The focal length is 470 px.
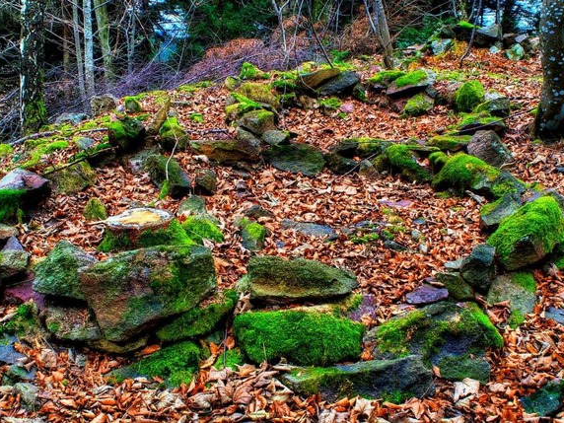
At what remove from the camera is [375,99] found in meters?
11.6

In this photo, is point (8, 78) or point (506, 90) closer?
point (506, 90)

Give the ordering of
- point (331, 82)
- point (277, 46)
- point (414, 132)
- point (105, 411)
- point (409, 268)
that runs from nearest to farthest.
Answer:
1. point (105, 411)
2. point (409, 268)
3. point (414, 132)
4. point (331, 82)
5. point (277, 46)

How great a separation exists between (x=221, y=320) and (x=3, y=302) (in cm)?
225

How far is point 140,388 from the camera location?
12.1 feet

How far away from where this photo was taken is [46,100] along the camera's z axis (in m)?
14.7

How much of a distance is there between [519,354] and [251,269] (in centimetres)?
250

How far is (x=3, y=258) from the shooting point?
469 centimetres

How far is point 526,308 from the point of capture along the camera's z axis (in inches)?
183

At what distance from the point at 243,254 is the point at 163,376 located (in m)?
1.93

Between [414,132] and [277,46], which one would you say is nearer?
[414,132]

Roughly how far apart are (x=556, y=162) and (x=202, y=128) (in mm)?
6206

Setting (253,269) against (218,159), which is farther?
(218,159)

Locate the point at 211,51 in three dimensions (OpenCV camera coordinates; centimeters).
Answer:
(-266, -603, 1752)

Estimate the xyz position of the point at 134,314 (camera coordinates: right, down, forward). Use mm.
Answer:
(-1272, 884, 3991)

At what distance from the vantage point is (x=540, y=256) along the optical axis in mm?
5072

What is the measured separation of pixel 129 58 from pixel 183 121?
9.61 metres

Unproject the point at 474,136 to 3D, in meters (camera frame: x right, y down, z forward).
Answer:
(3.35, -1.31, 8.16)

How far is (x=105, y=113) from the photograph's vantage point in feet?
33.3

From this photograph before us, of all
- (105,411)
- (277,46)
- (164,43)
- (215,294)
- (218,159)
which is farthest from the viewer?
(164,43)

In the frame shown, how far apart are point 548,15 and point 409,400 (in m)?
6.96

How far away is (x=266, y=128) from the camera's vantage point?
860 cm

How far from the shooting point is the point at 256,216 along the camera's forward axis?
6.37m
